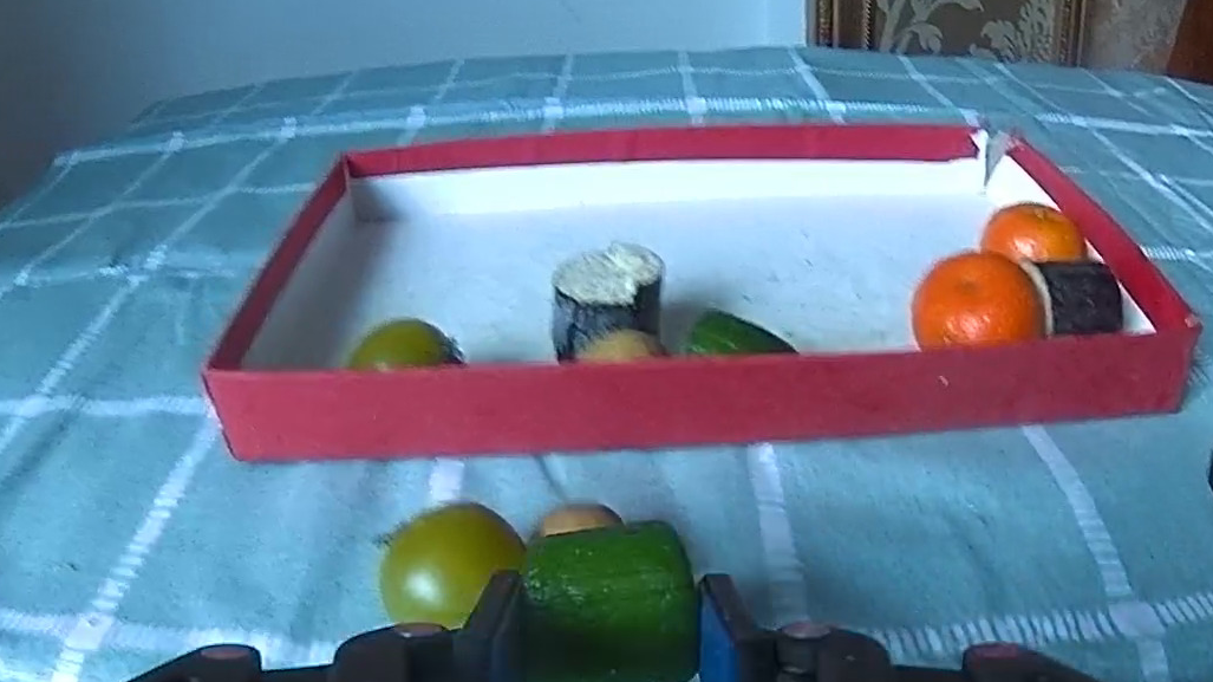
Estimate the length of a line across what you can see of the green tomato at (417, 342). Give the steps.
Physical span ≈ 3.0 cm
Opposite edges: (353, 347), (454, 340)
Apparent span = √((454 - 353)² + (347 - 340)²) = 101 px
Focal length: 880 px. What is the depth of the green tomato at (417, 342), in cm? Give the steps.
Depth = focal length · physical span / apparent span = 880 · 3.0 / 101 = 26.1 cm
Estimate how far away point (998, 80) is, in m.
0.620
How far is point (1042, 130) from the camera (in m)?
0.511
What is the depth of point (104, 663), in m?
0.188
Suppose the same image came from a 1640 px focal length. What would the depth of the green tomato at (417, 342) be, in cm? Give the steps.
Depth = focal length · physical span / apparent span = 1640 · 3.0 / 101 = 48.7 cm
